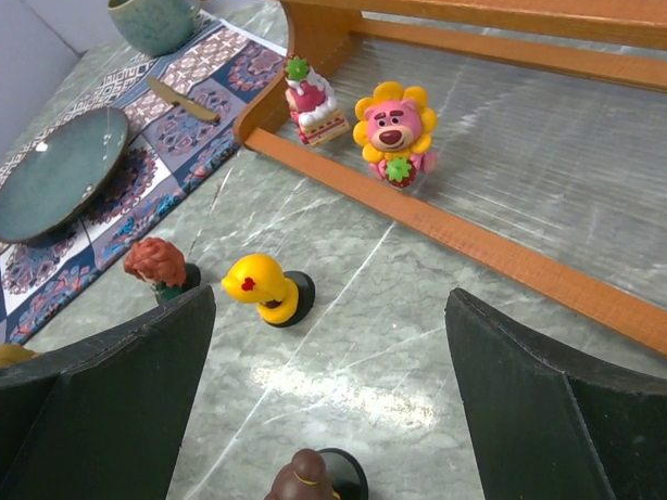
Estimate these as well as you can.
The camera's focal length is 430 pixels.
The camera's distance to the spot at 282,244 is greater than its distance to the spot at 445,280 by 74 millimetres.
The camera's distance to the spot at 298,489 is greater than its distance to the spot at 205,303 by 58 millimetres.
The camera's distance to the spot at 395,448 is greater than its distance to the spot at 483,15 by 78 millimetres.
The spot at 293,283 appears at a camera distance of 314 millimetres.
The Euclidean distance from the spot at 205,303 to the spot at 483,15 measures 154 millimetres.
The distance separating the spot at 445,280 and the spot at 298,489 is roughly 155 millimetres.
